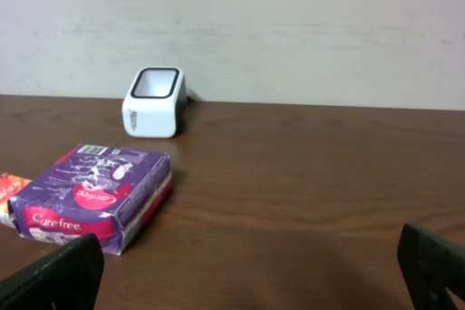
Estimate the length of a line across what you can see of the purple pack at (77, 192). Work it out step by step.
Actual size ≈ 12.8 cm
Endpoints: (29, 184), (156, 206)
Apparent size = √((156 - 29)² + (206 - 184)²) = 129 px
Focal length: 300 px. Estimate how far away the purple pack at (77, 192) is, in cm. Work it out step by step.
Distance from the camera = focal length · actual size / apparent size = 300 · 12.8 / 129 = 29.8 cm
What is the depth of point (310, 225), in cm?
32.1
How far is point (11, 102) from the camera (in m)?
0.627
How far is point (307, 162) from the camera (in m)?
0.425
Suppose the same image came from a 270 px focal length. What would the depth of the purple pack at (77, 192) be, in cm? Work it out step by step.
Distance from the camera = focal length · actual size / apparent size = 270 · 12.8 / 129 = 26.8 cm
